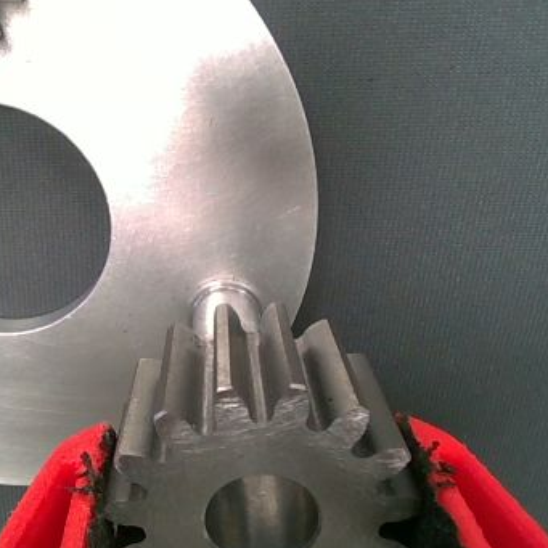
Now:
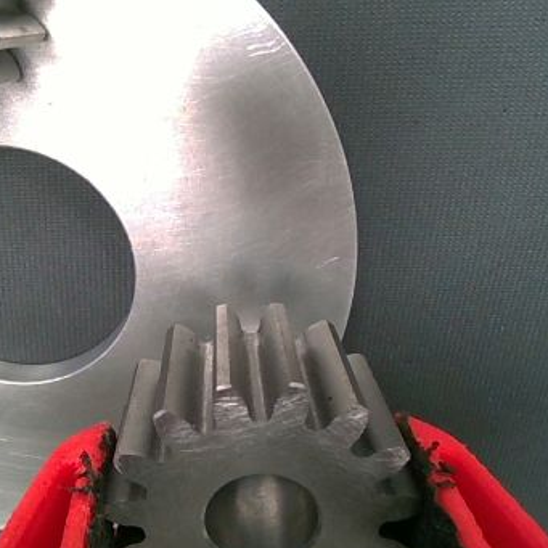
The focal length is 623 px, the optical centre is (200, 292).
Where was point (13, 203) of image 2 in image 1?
out of view
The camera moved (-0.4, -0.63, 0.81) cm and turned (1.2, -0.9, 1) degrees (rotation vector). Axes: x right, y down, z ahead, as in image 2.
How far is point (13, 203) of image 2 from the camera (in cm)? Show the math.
In image 1: out of view, so can't triangulate
Estimated depth ≈ 12.3 cm
